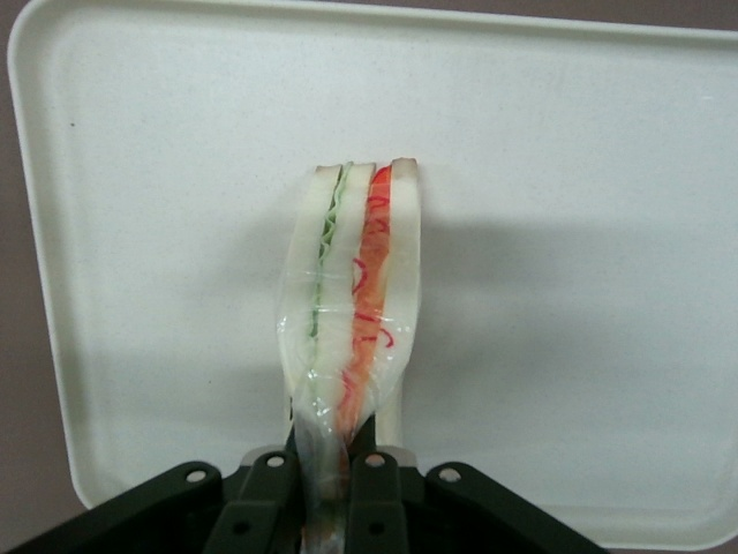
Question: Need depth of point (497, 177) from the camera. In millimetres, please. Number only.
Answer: 207

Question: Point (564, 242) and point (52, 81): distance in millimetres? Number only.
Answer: 243

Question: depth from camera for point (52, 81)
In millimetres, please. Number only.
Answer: 193

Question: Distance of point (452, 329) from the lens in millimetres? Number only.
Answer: 227

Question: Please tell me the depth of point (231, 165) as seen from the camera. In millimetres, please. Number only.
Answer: 205

